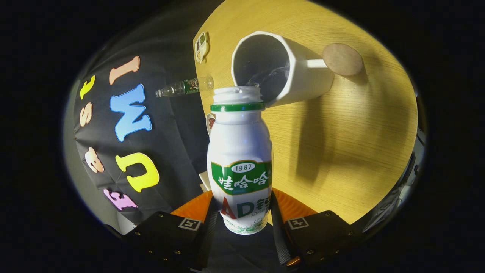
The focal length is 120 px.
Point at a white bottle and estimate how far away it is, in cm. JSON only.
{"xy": [240, 151], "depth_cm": 8.1}
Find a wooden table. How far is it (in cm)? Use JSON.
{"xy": [341, 144], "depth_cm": 14.9}
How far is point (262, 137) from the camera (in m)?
0.087
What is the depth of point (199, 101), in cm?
72.2
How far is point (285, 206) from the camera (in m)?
0.093
